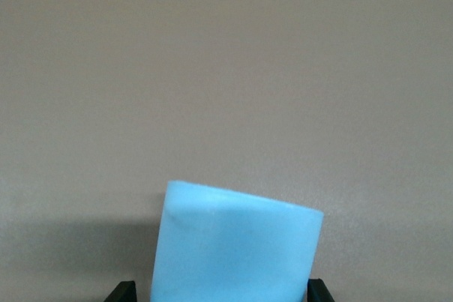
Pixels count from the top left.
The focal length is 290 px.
Operator: Robot, how far are your fingertips from the light-blue cup at (235, 251)? Reply in plain English.
Robot: I estimate 6.0 centimetres.
